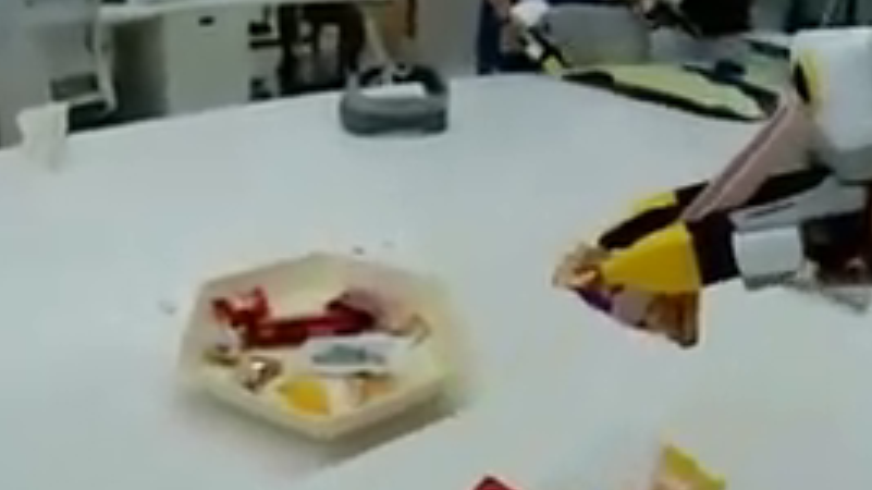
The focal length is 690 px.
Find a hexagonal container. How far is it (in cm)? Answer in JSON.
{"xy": [305, 282], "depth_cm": 57.9}
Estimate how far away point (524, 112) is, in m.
1.172
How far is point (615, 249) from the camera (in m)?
0.350
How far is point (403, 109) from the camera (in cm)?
101.4
